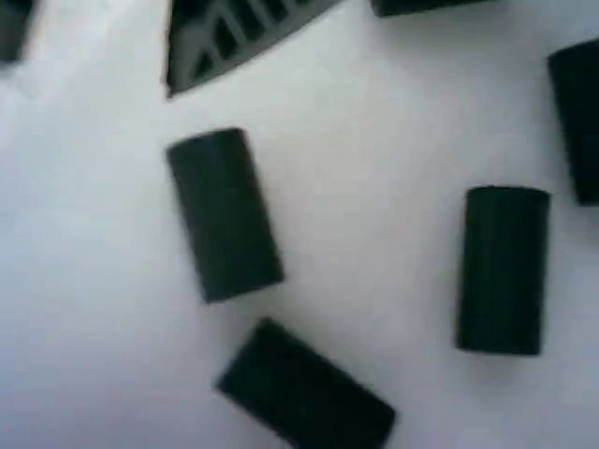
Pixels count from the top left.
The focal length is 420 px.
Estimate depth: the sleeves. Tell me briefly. Its depth is about 196 mm.
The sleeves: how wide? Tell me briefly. It measures about 39 mm.
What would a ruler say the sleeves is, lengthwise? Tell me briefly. About 76 mm.
